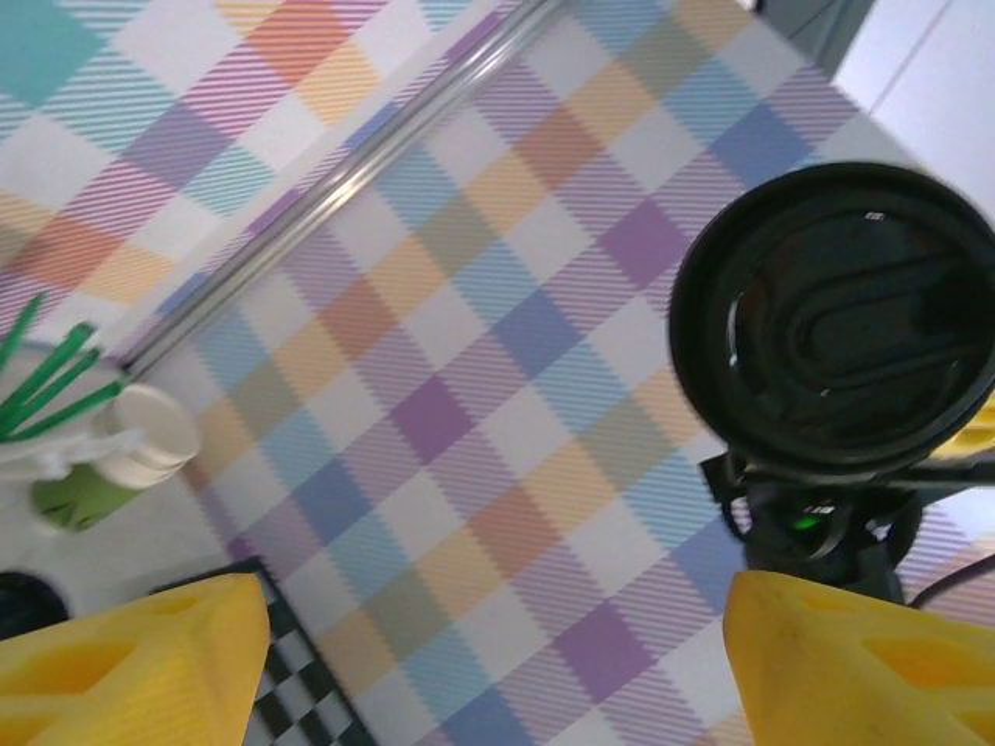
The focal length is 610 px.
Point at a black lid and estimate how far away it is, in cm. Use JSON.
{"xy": [834, 299], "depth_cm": 16.2}
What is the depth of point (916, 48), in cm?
200.1
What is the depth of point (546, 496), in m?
0.754
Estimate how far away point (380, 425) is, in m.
0.813
